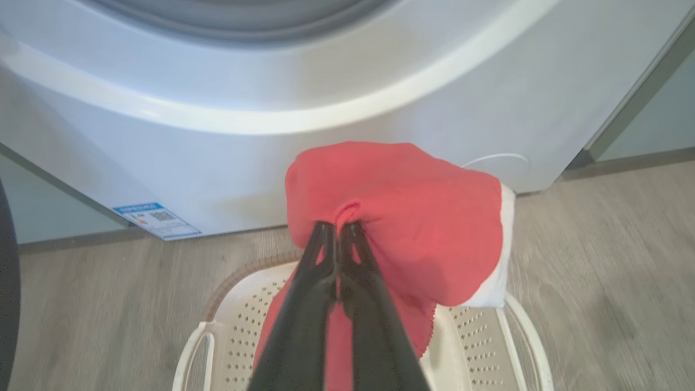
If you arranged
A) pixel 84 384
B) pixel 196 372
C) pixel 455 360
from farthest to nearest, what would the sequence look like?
1. pixel 84 384
2. pixel 455 360
3. pixel 196 372

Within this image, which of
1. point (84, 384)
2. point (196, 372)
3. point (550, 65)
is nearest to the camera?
point (550, 65)

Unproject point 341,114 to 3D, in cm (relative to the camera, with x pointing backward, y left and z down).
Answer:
(-29.0, 0.6, -7.7)

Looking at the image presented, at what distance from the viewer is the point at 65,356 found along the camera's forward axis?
49.5 cm

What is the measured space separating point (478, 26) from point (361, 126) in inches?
4.98

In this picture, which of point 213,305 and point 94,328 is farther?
point 94,328

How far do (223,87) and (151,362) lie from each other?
442 mm

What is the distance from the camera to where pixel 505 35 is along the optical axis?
8.79 inches

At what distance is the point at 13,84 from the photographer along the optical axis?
21.8 centimetres

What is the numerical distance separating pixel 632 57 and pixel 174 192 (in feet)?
1.590

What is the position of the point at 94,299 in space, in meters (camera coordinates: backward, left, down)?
(-0.533, 0.450, 0.186)

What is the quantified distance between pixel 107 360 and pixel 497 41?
2.201 feet

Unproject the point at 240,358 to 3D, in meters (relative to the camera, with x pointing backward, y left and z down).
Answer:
(-0.361, 0.126, 0.192)

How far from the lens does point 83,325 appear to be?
0.514 meters

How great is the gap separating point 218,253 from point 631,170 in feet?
2.294

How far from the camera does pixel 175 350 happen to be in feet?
1.513

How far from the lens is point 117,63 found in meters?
0.230

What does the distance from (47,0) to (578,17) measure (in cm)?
35.8

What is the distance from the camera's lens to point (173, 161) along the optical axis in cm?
32.2

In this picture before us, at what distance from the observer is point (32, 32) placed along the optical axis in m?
0.198

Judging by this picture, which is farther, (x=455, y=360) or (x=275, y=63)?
(x=455, y=360)

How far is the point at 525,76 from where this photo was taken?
9.97 inches
